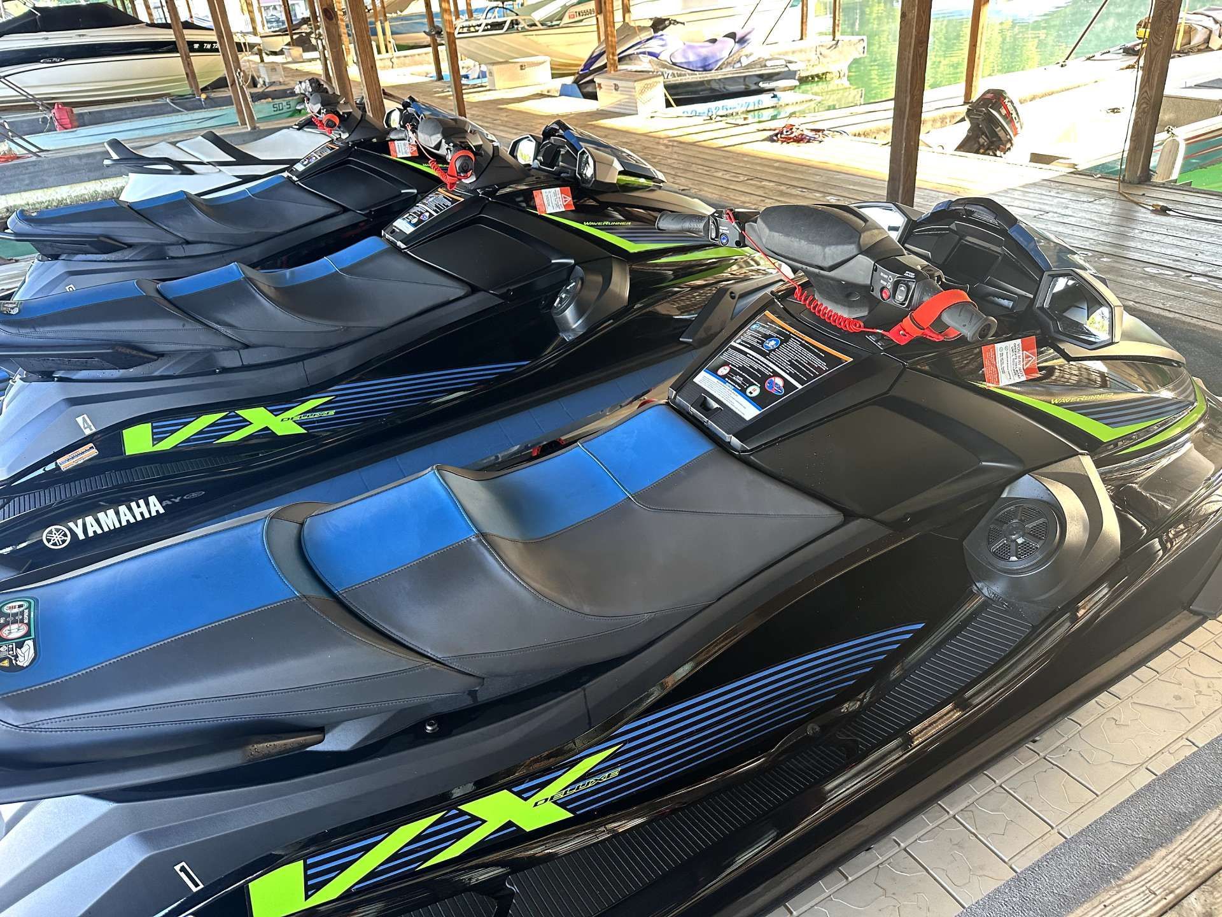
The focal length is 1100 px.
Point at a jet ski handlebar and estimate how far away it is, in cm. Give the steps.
Position in the image: (847, 270)
Edges: (661, 214), (993, 332)
Size in pixels = √((993 - 661)² + (332 - 214)²) = 352 px
Physical size ≈ 59.6 cm
Distance = focal length × physical size / size in pixels = 1100 × 59.6 / 352 = 186.2 cm
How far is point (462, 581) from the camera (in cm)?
170.4
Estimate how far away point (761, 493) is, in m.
1.888
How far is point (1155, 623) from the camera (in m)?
2.315
